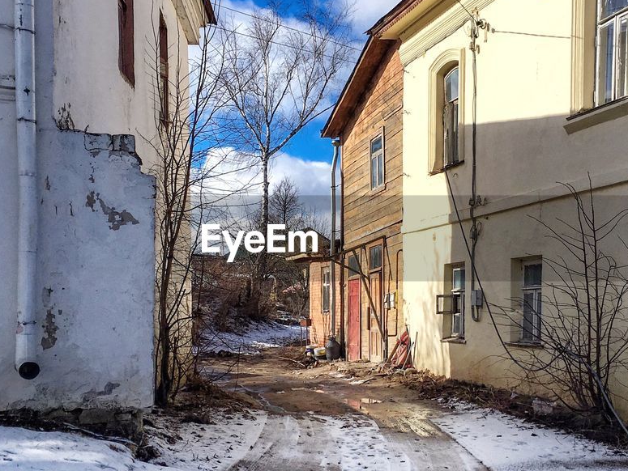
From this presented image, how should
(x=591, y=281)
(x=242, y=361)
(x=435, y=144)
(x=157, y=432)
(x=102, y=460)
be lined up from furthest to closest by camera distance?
(x=242, y=361) → (x=435, y=144) → (x=591, y=281) → (x=157, y=432) → (x=102, y=460)

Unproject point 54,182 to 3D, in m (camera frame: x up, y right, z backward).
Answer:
(0.45, -2.21, -5.11)

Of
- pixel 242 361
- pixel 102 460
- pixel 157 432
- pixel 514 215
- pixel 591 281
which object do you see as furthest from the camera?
pixel 242 361

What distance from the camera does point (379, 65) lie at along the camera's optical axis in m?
14.0

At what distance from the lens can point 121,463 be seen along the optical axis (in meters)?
4.71

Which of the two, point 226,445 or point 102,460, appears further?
point 226,445

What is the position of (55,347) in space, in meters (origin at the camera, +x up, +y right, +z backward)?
(-0.95, -2.19, -5.08)

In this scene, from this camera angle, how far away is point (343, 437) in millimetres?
6613

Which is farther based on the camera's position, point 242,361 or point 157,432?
point 242,361

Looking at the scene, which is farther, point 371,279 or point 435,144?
point 371,279

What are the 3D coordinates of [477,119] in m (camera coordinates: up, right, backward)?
(1.91, 2.69, -9.67)

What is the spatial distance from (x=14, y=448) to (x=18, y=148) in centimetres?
234

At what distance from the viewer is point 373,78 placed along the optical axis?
14530mm

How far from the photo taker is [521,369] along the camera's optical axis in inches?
324

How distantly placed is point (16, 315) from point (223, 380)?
771cm

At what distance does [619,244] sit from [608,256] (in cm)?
21

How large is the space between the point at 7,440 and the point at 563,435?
18.0 ft

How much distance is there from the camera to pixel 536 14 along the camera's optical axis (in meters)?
8.29

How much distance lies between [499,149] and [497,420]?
4.04 meters

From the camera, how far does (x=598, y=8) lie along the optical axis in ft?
24.6

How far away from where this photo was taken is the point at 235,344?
1993 cm

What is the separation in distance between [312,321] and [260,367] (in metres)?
3.84

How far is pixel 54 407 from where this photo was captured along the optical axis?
5.07 metres
